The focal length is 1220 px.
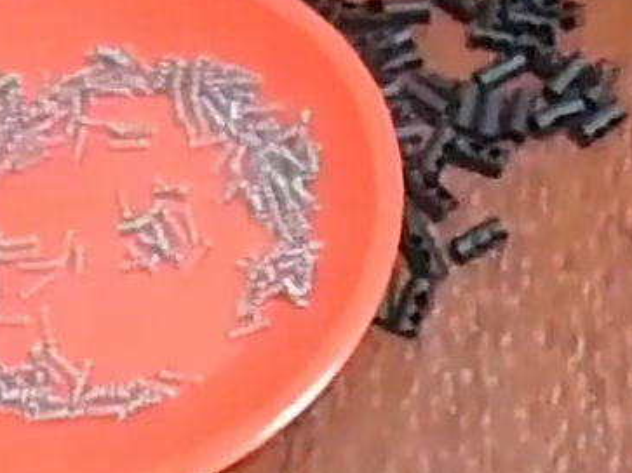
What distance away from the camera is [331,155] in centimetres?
40.5

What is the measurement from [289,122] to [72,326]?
100mm

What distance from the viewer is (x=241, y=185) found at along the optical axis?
41.4cm

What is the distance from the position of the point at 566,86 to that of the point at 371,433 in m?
0.138

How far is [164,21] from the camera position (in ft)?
1.430

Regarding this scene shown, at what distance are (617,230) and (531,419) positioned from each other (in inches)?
2.79

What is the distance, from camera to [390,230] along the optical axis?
381mm

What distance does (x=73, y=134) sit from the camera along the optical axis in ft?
1.411

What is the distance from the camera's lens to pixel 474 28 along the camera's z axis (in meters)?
0.434

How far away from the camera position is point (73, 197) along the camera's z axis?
41.8 centimetres

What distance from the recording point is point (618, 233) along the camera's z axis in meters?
0.399

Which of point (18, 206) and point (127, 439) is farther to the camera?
point (18, 206)

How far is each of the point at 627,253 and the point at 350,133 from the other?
0.322 feet

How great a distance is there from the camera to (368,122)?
396 millimetres

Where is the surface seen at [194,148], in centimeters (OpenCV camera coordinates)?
(-4.2, -3.1, 42.3)

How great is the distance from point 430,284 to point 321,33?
9.3cm

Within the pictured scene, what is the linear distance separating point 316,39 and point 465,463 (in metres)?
0.148

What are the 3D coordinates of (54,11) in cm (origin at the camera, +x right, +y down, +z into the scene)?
(-9.4, -8.1, 43.8)

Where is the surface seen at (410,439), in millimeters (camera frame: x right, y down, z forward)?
(29, 62, 377)

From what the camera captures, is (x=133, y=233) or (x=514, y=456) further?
(x=133, y=233)
